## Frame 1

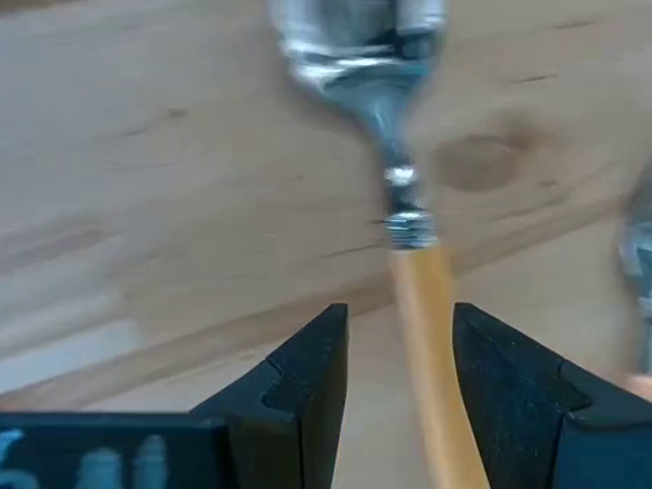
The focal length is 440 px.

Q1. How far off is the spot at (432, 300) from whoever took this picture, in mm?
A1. about 131 millimeters

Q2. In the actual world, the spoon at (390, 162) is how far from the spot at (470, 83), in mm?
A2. about 34 millimeters

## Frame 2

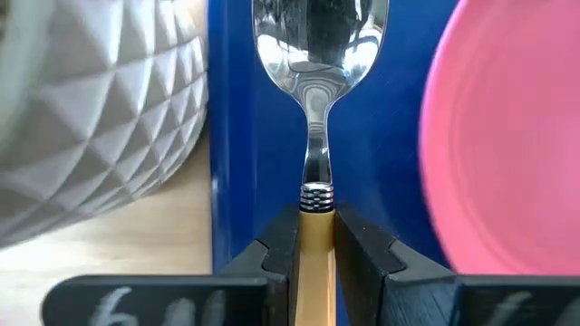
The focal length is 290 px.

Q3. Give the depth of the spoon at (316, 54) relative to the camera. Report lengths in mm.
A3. about 92 millimeters

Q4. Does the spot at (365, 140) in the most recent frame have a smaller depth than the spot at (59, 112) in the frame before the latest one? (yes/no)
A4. no

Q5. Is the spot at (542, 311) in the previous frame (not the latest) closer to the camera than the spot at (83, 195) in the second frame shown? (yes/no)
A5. no

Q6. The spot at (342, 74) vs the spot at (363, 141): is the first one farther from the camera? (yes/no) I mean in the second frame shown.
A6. no

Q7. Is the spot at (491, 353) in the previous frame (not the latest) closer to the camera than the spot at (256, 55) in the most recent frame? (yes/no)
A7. yes

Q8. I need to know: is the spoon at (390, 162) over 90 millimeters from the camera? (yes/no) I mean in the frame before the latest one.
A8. yes

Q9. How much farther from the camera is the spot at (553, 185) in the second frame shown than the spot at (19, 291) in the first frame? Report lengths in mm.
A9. 46 millimeters

